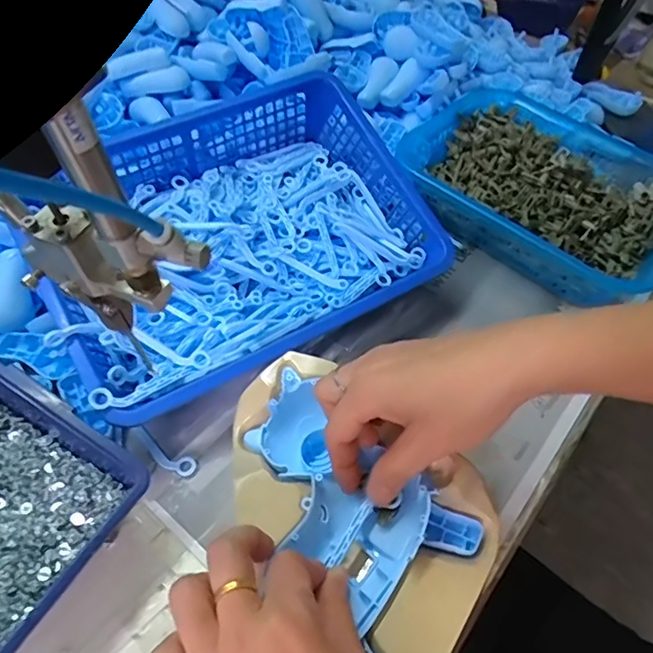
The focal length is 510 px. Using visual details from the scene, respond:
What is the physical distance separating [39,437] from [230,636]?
198mm

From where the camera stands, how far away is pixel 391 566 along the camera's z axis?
0.295 m

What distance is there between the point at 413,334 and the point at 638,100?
43.8 centimetres

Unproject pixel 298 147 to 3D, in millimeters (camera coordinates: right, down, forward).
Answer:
(-26, -168, 483)

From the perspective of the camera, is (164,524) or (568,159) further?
(568,159)

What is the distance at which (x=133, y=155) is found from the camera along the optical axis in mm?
414

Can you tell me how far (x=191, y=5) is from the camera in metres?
0.565

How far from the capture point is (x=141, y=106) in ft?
1.735

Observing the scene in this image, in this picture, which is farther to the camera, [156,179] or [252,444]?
[156,179]

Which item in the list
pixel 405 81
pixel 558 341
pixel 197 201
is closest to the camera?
pixel 558 341

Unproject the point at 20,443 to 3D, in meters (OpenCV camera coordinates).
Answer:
(-0.196, 0.075, 0.329)

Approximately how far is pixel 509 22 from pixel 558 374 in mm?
720

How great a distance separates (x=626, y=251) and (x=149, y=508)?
443 millimetres

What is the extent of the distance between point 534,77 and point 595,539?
0.858 metres

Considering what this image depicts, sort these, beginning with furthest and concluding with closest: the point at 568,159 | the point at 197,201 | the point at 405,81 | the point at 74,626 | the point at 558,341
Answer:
the point at 405,81 > the point at 568,159 > the point at 197,201 > the point at 74,626 > the point at 558,341

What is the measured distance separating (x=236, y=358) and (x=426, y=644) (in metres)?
0.206

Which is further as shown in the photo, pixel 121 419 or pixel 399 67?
pixel 399 67

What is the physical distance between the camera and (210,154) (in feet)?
1.496

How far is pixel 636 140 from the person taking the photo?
59.0cm

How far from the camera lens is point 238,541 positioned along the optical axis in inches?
9.62

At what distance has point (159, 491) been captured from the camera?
0.350 m

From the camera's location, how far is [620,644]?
0.423 meters

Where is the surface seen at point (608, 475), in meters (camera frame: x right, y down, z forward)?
(0.572, 0.303, 1.044)
